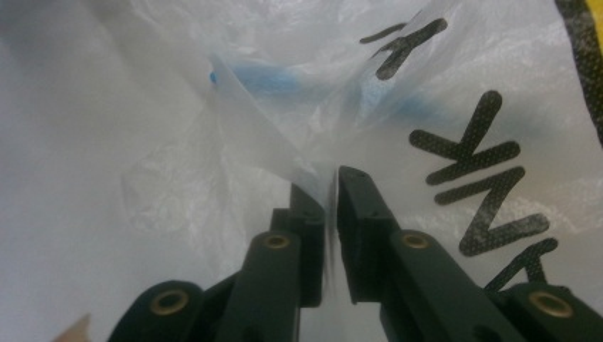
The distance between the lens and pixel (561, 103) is 6.2 inches.
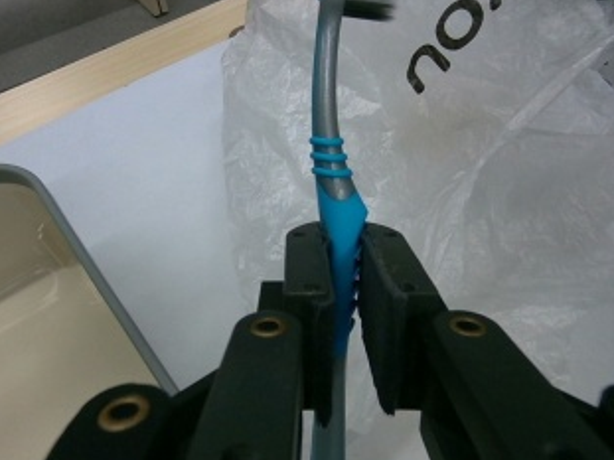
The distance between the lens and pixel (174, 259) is 11.6 inches.
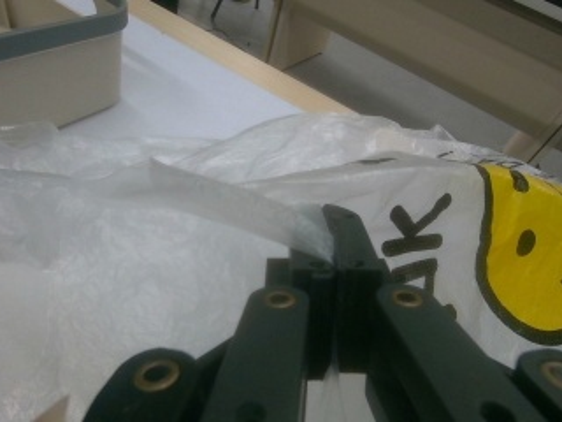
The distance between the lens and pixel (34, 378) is 7.5 inches.
